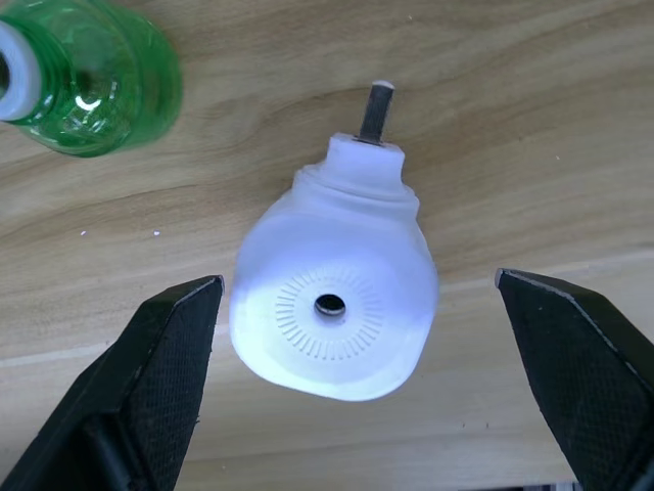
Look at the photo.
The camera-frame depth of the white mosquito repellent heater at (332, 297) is 102mm.
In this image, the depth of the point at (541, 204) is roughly 130mm.
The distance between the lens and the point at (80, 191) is 144mm.
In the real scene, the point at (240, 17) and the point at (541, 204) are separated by 111mm, point to point.
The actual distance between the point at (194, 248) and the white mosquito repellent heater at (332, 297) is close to 70mm.
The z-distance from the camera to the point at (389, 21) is 115mm.
